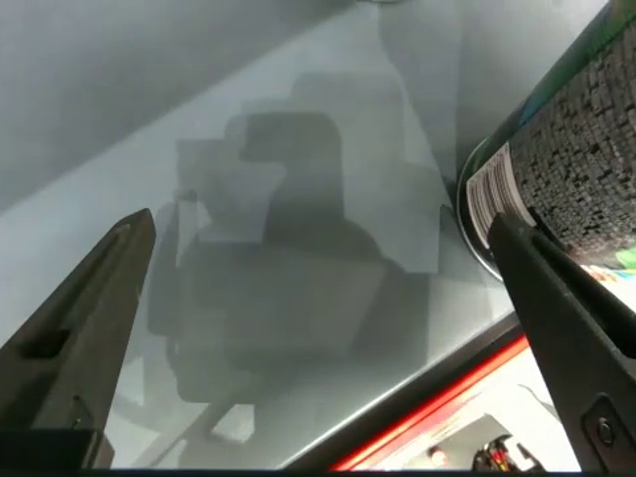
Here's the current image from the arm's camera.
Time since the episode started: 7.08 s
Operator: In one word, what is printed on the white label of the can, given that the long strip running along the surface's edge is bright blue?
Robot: Red
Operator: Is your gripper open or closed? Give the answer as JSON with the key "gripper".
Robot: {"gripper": "open"}
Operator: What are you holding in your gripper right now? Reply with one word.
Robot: Nothing
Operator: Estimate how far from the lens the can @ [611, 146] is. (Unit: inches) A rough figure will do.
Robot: 4 inches.
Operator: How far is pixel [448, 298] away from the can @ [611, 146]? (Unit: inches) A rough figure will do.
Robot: 3 inches.
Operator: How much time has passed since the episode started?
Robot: 7.08 s have passed since the episode started.
